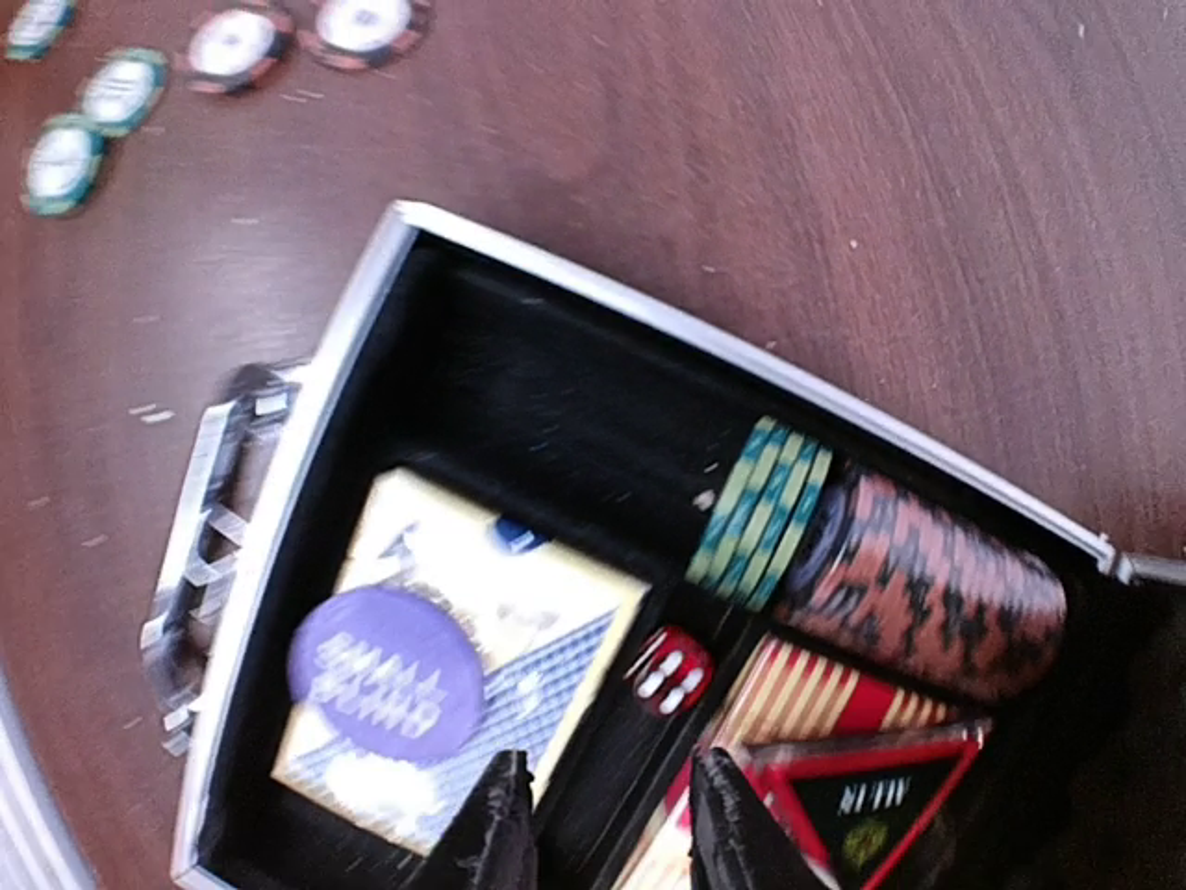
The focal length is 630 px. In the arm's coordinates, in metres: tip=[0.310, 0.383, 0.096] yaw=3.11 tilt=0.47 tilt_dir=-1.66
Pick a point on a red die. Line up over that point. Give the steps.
Red die: at (673, 668)
Spot straight below the gripper: (606, 690)
Offset right in the image: about 0.016 m
Offset up in the image: about 0.004 m
Image right, in the arm's axes = (cos(yaw), sin(yaw)) = (cos(3.11), sin(3.11)) = (-1.000, 0.032)
Image up, in the arm's axes = (-sin(yaw), cos(yaw)) = (-0.032, -1.000)
Move = offset right * image right + offset up * image up = 0.016 * (-1.000, 0.032) + 0.004 * (-0.032, -1.000) = (-0.016, -0.003) m
Target = tip + move = (0.310, 0.383) + (-0.016, -0.003) = (0.294, 0.380) m
Distance to move = sqrt((-0.016)^2 + (-0.003)^2) = 0.016 m
Lined up before moving (within 0.02 m)? 0.016 < 0.02, so yes
